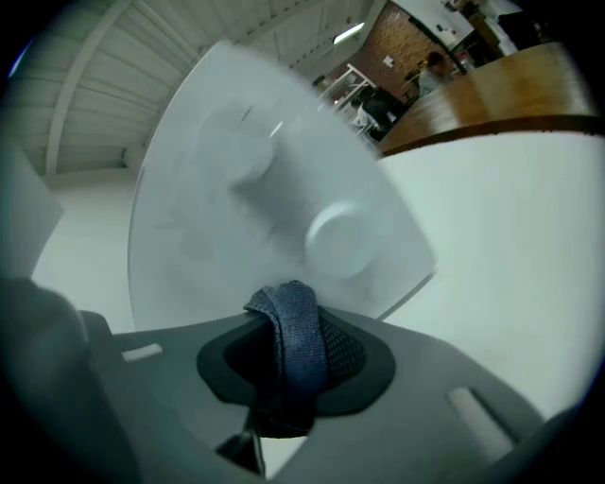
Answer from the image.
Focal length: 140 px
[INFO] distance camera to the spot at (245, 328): 0.070 m.
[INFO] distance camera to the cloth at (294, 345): 0.083 m.
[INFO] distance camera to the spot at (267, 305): 0.093 m.
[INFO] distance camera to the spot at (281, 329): 0.086 m.
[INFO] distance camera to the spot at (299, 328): 0.088 m.
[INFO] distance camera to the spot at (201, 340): 0.051 m.
